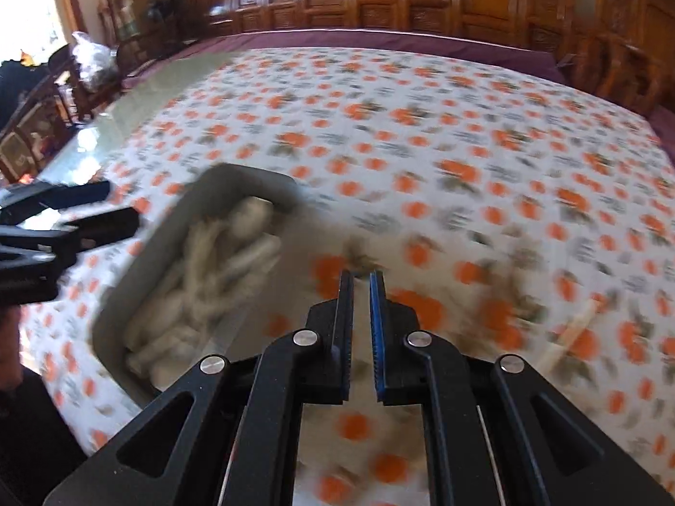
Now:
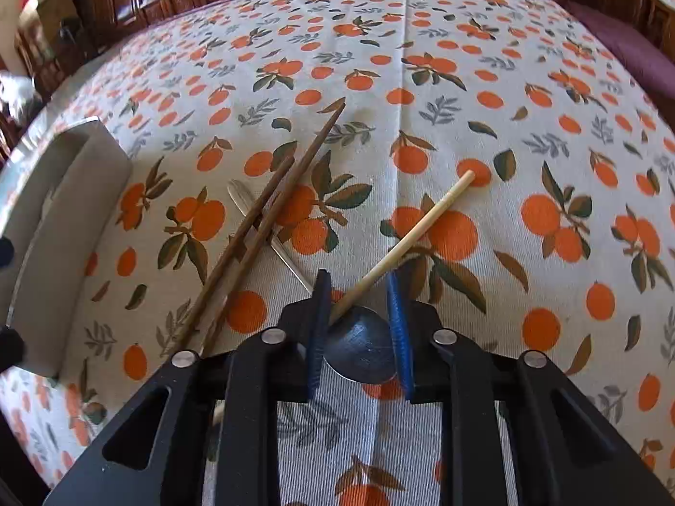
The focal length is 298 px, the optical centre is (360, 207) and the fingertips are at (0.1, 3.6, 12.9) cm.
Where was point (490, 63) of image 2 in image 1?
[608, 205]
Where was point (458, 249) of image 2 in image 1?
[585, 353]
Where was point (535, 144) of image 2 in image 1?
[631, 284]
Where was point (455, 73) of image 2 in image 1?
[587, 212]
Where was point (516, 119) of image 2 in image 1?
[622, 261]
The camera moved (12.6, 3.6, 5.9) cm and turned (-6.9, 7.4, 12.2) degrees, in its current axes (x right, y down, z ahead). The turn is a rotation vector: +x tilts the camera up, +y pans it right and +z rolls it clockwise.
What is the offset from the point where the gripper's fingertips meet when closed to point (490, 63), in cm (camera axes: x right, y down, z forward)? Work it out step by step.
Same point in image 1: (608, 205)
Lens distortion: too large to triangulate
Depth by eye ≈ 22.8 cm
Right of the camera ≈ 11.7 cm
Down from the camera ≈ -13.0 cm
Offset = (right, down, depth) − fingertips = (11.7, -13.0, 22.8) − (0.1, 3.6, 12.9) = (11.6, -16.6, 9.9) cm
If I closed now, would that point be between the fingertips? no
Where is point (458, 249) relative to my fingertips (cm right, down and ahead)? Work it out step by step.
Same point in image 1: (585, 353)
Lens distortion: too large to triangulate
Depth by eye ≈ 13.6 cm
Right of the camera ≈ 4.7 cm
Down from the camera ≈ 2.0 cm
Offset = (right, down, depth) − fingertips = (4.7, 2.0, 13.6) − (0.1, 3.6, 12.9) = (4.6, -1.6, 0.7) cm
If I closed now, would that point be between the fingertips? maybe
